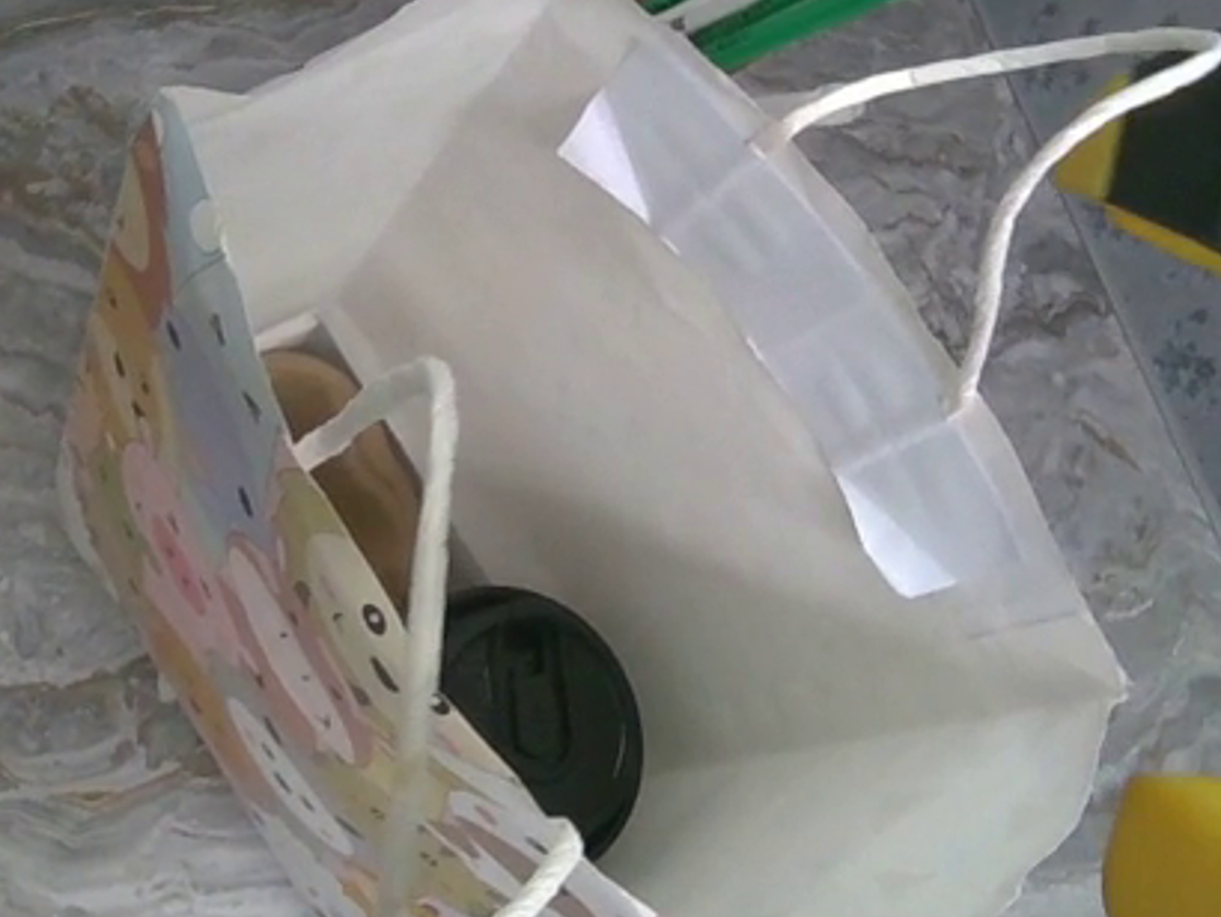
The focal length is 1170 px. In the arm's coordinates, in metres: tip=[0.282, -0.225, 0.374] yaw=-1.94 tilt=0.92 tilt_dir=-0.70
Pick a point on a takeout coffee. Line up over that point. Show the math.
Takeout coffee: pixel (540, 716)
Spot straight below the gripper: (104, 890)
Offset right in the picture: about 0.106 m
Offset up in the picture: about 0.048 m
Picture right, in the arm's axes = (cos(yaw), sin(yaw)) = (cos(-1.94), sin(-1.94)) = (-0.361, -0.933)
Picture up, in the arm's axes = (-sin(yaw), cos(yaw)) = (0.933, -0.361)
Move = offset right * picture right + offset up * picture up = 0.106 * (-0.361, -0.933) + 0.048 * (0.933, -0.361) = (0.007, -0.116) m
New position = tip + move = (0.282, -0.225) + (0.007, -0.116) = (0.289, -0.341) m
Length of the move = sqrt(0.007^2 + (-0.116)^2) = 0.116 m
Lined up already (within 0.02 m)? 0.116 >= 0.02, so no
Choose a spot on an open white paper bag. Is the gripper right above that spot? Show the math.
Open white paper bag: pixel (725, 498)
Spot straight below the gripper: (104, 890)
Offset right in the picture: about 0.140 m
Offset up in the picture: about 0.104 m
Picture right, in the arm's axes = (cos(yaw), sin(yaw)) = (cos(-1.94), sin(-1.94)) = (-0.361, -0.933)
Picture up, in the arm's axes = (-sin(yaw), cos(yaw)) = (0.933, -0.361)
Move = offset right * picture right + offset up * picture up = 0.140 * (-0.361, -0.933) + 0.104 * (0.933, -0.361) = (0.046, -0.168) m
New position = tip + move = (0.282, -0.225) + (0.046, -0.168) = (0.328, -0.393) m
Length of the move = sqrt(0.046^2 + (-0.168)^2) = 0.174 m
Lined up (within 0.02 m)? 0.174 >= 0.02, so no
